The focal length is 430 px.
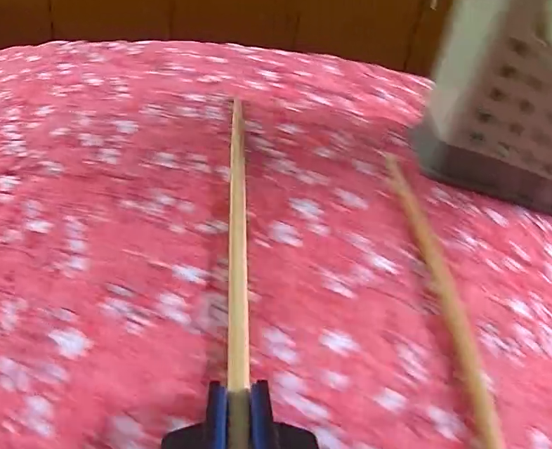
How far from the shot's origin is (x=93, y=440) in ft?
0.338

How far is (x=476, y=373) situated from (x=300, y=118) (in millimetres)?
164

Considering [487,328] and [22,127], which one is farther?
[22,127]

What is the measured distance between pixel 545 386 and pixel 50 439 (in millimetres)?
178

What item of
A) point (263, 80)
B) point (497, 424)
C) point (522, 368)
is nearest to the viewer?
point (497, 424)

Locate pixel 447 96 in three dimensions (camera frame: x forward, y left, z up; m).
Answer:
(0.205, -0.089, 0.068)

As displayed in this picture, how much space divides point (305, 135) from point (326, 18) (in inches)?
44.49

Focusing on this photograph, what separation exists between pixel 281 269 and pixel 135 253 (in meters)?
0.055

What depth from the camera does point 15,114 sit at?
214 millimetres

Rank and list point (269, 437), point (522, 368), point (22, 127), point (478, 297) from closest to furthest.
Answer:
1. point (269, 437)
2. point (522, 368)
3. point (478, 297)
4. point (22, 127)

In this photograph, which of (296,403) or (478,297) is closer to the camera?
(296,403)

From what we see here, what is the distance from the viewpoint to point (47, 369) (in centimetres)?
11.5

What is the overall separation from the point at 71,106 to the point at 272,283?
0.163m

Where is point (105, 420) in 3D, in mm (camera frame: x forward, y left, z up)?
(108, 49, -56)

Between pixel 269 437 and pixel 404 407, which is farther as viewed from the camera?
pixel 404 407

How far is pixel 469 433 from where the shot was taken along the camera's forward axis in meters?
0.122

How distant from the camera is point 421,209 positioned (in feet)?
0.658

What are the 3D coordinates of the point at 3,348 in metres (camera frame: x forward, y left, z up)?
(0.117, 0.089, -0.038)

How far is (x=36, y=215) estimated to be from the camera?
16.1 cm

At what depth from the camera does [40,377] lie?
0.113 m

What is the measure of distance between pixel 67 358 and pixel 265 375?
64 mm

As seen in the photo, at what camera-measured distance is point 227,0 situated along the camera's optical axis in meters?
1.127

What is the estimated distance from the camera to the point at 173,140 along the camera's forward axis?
209 millimetres
